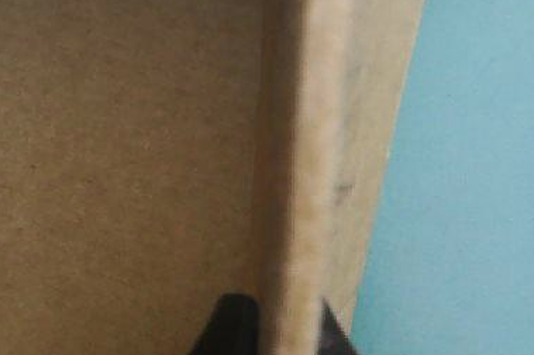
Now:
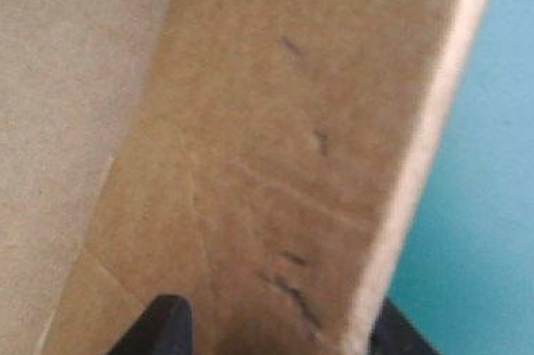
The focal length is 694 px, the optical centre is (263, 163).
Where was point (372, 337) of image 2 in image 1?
on the gripper
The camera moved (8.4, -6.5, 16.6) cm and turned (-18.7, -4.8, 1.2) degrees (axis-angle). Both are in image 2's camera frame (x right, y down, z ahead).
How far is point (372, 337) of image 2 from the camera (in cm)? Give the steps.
Match in image 1: it moves with the camera, so can't triangulate
Depth ≈ 10.3 cm
